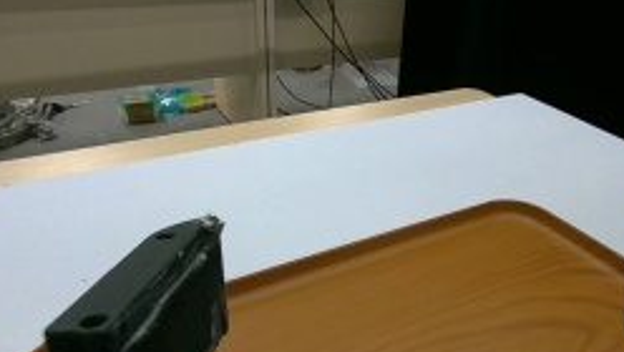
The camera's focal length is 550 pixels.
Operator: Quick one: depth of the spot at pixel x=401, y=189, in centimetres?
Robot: Looks like 49 centimetres.
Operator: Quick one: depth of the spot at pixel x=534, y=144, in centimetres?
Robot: Looks like 58 centimetres.
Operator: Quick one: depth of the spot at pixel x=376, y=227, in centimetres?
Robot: Looks like 44 centimetres.
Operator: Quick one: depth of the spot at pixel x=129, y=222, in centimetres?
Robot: Looks like 45 centimetres.
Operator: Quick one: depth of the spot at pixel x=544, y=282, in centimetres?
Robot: Looks like 36 centimetres.
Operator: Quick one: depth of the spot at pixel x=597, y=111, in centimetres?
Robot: Looks like 113 centimetres.
